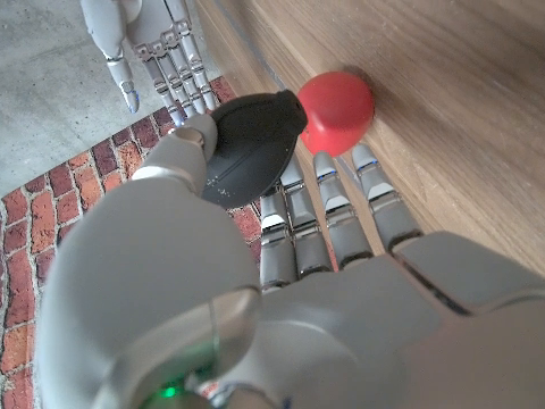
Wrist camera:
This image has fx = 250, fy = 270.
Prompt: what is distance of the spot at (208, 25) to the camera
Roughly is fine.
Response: 28 inches.

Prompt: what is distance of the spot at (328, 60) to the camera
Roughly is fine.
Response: 11 inches.

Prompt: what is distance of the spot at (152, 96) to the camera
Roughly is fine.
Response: 32 inches.

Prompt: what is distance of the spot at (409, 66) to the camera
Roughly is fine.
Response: 8 inches.

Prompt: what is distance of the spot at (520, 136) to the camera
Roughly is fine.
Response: 6 inches.

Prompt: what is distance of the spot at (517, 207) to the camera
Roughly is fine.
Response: 7 inches.

